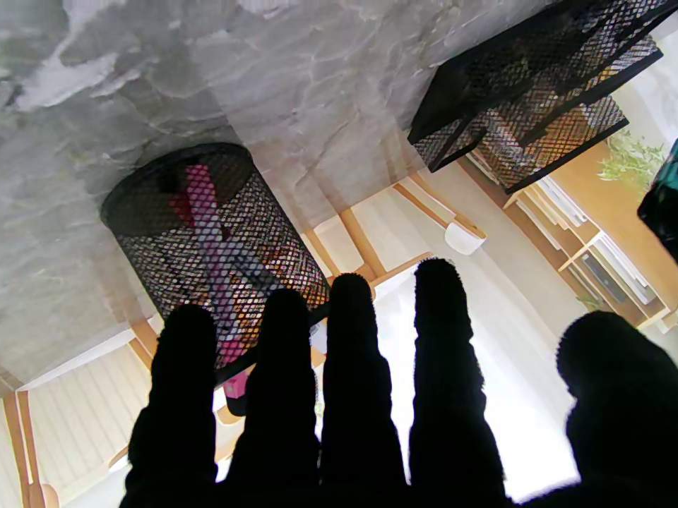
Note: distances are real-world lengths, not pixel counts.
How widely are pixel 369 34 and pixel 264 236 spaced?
10.6cm

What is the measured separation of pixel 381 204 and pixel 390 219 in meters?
0.024

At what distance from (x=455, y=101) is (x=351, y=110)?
0.092 meters

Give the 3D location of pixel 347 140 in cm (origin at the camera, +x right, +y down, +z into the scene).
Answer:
(0.7, -8.2, 27.8)

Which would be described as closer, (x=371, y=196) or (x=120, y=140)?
(x=120, y=140)

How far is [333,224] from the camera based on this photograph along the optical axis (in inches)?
19.71

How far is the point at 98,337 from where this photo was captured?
402 mm

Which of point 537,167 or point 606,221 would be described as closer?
point 537,167

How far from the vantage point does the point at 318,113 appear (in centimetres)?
21.7

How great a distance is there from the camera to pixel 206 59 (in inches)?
5.31

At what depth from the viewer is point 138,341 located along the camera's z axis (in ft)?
1.446

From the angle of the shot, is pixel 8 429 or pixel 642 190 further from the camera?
pixel 642 190

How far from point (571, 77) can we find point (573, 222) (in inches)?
12.16

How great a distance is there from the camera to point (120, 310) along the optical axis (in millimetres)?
357

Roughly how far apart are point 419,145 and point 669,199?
0.609 ft

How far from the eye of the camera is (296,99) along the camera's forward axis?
0.626 ft

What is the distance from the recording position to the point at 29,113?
11.7 cm

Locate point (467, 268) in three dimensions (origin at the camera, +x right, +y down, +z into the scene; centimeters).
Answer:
(16.7, 1.9, 48.8)

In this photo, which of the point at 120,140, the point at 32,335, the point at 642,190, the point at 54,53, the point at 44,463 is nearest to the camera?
the point at 54,53

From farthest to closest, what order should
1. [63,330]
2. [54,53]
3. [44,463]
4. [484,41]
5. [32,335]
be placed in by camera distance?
1. [44,463]
2. [63,330]
3. [32,335]
4. [484,41]
5. [54,53]

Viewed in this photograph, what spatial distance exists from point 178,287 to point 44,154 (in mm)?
73

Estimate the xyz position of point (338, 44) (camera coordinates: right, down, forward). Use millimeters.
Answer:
(0, -91, 168)

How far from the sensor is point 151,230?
0.187m
